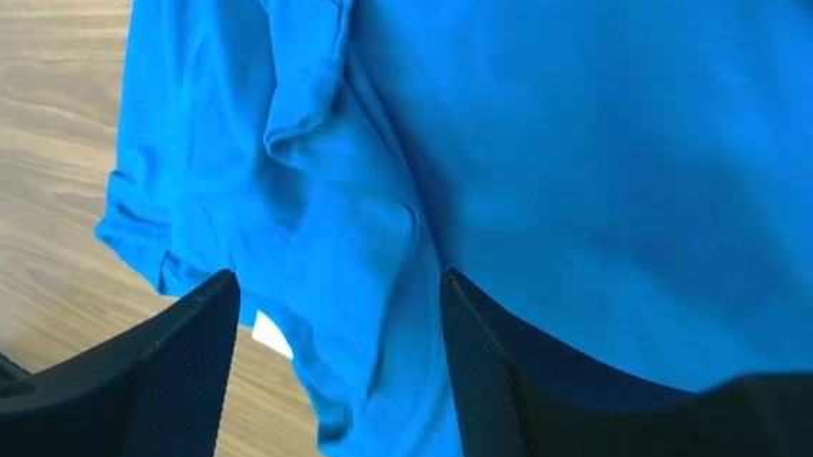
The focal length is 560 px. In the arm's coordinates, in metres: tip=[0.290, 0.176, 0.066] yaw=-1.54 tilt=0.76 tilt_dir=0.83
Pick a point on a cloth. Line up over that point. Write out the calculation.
Cloth: pixel (553, 103)
Where the gripper would land: (408, 230)
Offset right in the picture ~ 0.037 m
Offset up in the picture ~ 0.043 m
Picture right, in the arm's axes = (cos(yaw), sin(yaw)) = (cos(-1.54), sin(-1.54)) = (0.031, -1.000)
Picture up, in the arm's axes = (-sin(yaw), cos(yaw)) = (1.000, 0.031)
Move = offset right * picture right + offset up * picture up = 0.037 * (0.031, -1.000) + 0.043 * (1.000, 0.031) = (0.044, -0.036) m
New position = tip + move = (0.290, 0.176) + (0.044, -0.036) = (0.334, 0.140) m
Distance to move = sqrt(0.044**2 + (-0.036)**2) = 0.057 m
Lined up to begin with (within 0.02 m)? 0.057 >= 0.02, so no
